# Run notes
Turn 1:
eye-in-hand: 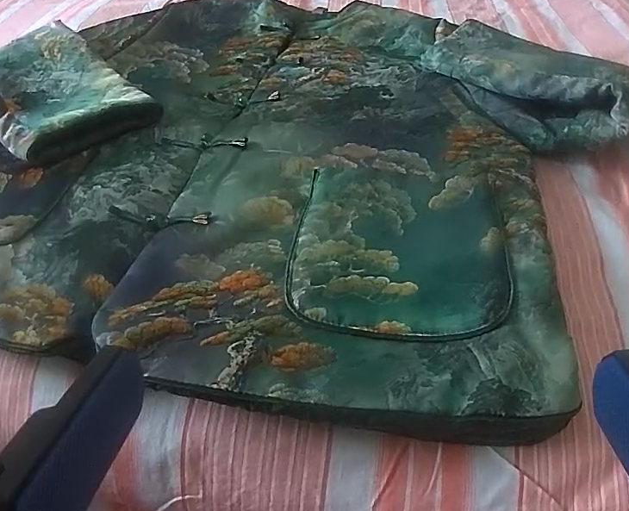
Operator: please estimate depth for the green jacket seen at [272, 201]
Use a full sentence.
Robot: The depth at the green jacket seen at [272, 201] is 14.8 inches.
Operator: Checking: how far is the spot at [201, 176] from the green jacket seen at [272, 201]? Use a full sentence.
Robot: The vector from the spot at [201, 176] to the green jacket seen at [272, 201] has a length of 2.7 inches.
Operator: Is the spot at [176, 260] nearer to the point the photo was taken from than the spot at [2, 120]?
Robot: Yep.
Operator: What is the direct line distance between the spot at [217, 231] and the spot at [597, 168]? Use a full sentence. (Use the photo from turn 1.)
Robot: A straight line from the spot at [217, 231] to the spot at [597, 168] would be 13.8 inches long.
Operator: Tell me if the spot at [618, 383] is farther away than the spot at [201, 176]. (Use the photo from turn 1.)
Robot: Nope.
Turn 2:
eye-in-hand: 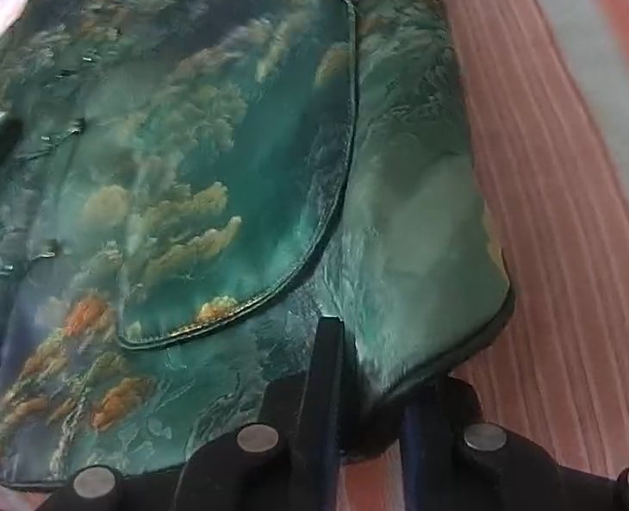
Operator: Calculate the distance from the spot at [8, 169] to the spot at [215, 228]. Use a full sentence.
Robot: As the crow flies, the spot at [8, 169] to the spot at [215, 228] is 9.9 inches.
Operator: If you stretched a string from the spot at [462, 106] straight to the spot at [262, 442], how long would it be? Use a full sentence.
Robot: A straight line from the spot at [462, 106] to the spot at [262, 442] would be 5.3 inches long.
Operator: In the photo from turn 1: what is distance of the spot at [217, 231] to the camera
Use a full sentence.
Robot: The depth of the spot at [217, 231] is 14.1 inches.
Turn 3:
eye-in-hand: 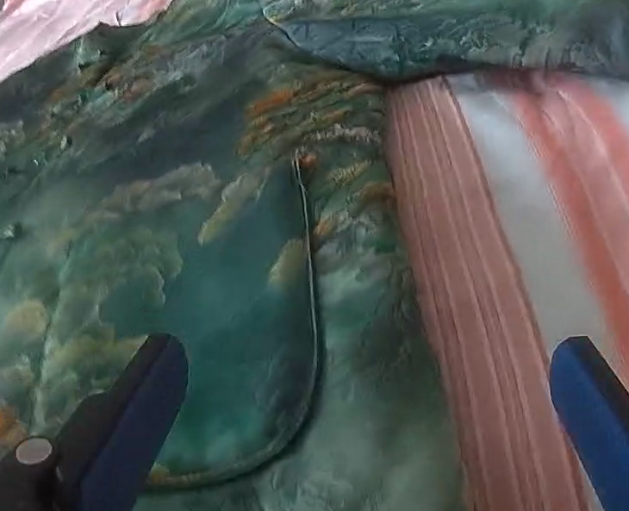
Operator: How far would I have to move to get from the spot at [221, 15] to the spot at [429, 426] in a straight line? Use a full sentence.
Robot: Going straight from the spot at [221, 15] to the spot at [429, 426] covers 17.2 inches.
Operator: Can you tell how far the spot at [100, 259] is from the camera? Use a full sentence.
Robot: The depth at the spot at [100, 259] is 9.5 inches.
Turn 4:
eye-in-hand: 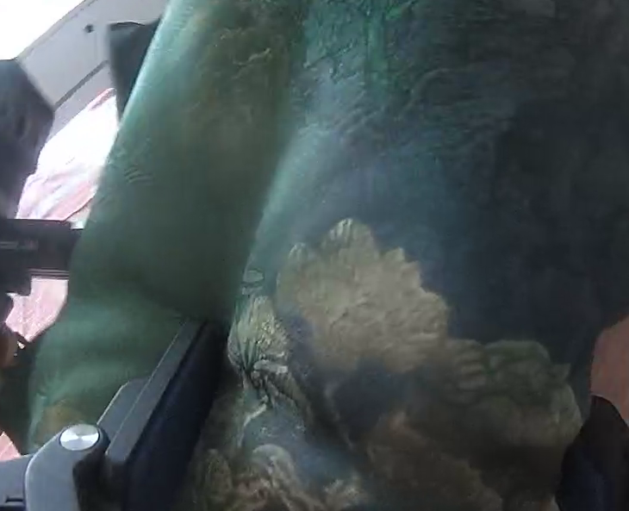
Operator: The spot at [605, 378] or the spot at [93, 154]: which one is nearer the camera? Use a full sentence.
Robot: The spot at [605, 378] and the spot at [93, 154] differ in depth, and the closer of them is the spot at [605, 378].
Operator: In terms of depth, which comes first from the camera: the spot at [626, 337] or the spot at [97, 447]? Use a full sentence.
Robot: Comparing the spot at [626, 337] and the spot at [97, 447], the smaller distance from the camera belongs to the spot at [97, 447].
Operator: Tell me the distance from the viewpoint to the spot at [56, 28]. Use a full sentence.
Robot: The camera is separated from the spot at [56, 28] by 63.9 inches.
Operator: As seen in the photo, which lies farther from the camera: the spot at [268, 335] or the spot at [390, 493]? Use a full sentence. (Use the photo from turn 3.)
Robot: From the camera's viewpoint, the farther of the spot at [268, 335] and the spot at [390, 493] is the spot at [268, 335].
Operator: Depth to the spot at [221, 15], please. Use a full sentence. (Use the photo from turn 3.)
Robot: The distance between the lens and the spot at [221, 15] is 18.1 inches.
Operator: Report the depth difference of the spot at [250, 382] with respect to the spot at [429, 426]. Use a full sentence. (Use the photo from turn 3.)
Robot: Depth-wise, the spot at [250, 382] exceeds the spot at [429, 426] by 1.2 inches.
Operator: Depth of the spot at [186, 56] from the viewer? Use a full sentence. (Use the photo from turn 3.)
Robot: The spot at [186, 56] lies at roughly 16.1 inches from the camera.
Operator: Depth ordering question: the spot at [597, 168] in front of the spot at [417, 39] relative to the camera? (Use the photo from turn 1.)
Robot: Yep.
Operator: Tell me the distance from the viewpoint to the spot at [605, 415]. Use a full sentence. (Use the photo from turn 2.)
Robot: From the look of it, the spot at [605, 415] is 5.5 inches from the camera.
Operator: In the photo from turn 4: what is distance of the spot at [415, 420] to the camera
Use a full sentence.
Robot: The spot at [415, 420] lies at roughly 2.9 inches from the camera.
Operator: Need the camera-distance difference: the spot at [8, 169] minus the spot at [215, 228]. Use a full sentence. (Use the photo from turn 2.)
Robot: The depth of the spot at [8, 169] exceeds that of the spot at [215, 228] by 5.8 inches.
